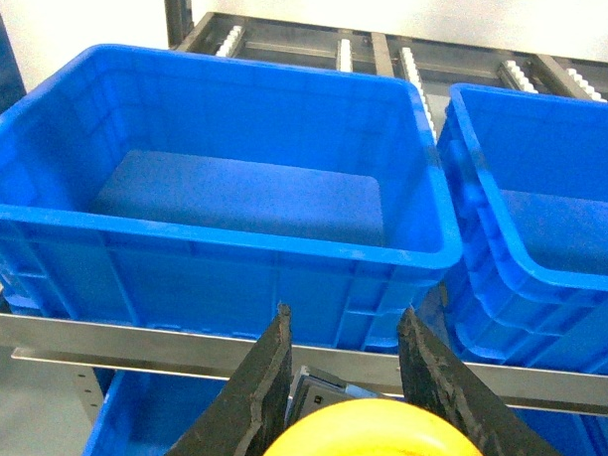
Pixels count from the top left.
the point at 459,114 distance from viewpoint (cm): 46.8
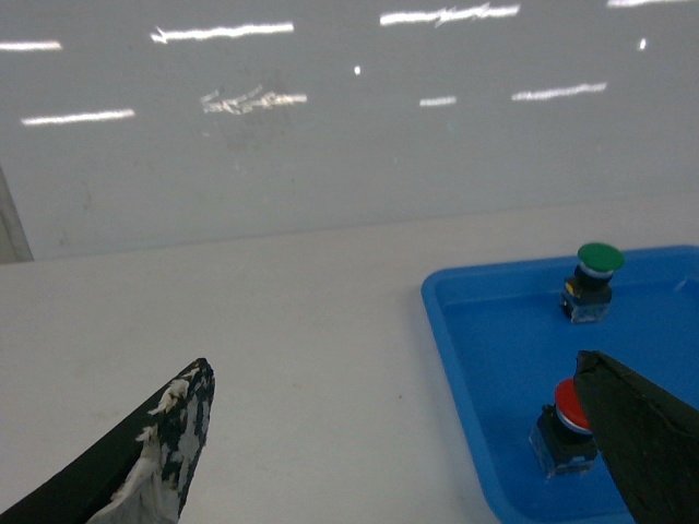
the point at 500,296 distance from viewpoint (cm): 46.6
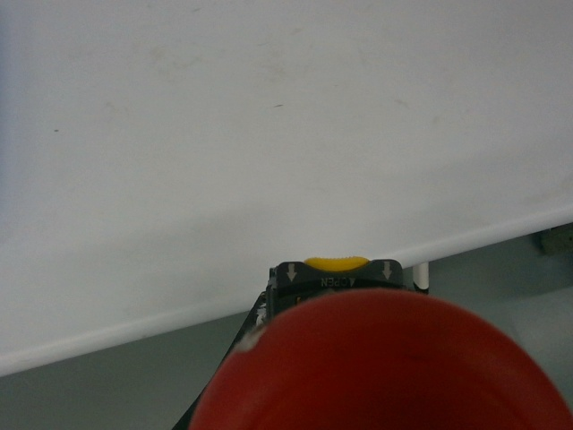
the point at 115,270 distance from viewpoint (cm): 23.8
